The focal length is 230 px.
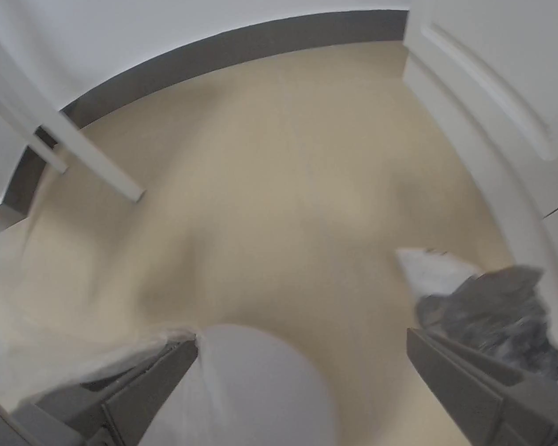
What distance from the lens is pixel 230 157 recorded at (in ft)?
1.296

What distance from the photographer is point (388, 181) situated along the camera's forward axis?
1.056 ft

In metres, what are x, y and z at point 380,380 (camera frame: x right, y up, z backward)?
(0.116, -0.186, -0.219)

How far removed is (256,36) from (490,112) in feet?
1.769

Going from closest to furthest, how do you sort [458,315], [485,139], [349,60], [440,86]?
1. [458,315]
2. [485,139]
3. [440,86]
4. [349,60]

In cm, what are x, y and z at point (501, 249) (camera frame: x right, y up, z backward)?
(32.8, -4.0, -24.4)

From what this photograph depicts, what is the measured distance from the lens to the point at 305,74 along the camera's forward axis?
467 millimetres

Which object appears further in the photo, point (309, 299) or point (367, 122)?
point (367, 122)

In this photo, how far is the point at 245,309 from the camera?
285 millimetres

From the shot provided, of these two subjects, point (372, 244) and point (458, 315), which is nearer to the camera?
point (458, 315)

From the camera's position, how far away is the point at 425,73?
1.071ft

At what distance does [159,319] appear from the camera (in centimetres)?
29.6

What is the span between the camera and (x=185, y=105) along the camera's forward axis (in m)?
0.494

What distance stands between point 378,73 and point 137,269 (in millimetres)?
626

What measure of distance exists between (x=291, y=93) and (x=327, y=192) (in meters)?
0.261

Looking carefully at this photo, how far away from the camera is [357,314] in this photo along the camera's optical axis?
10.12 inches

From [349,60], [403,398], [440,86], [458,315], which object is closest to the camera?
[458,315]

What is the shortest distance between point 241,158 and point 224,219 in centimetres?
11.5

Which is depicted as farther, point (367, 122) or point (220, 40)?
point (220, 40)

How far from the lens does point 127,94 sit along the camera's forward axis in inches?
21.12

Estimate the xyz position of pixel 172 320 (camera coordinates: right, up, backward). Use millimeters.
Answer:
(-151, -136, -293)

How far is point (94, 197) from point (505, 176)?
2.439ft

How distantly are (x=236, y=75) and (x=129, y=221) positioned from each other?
425 millimetres
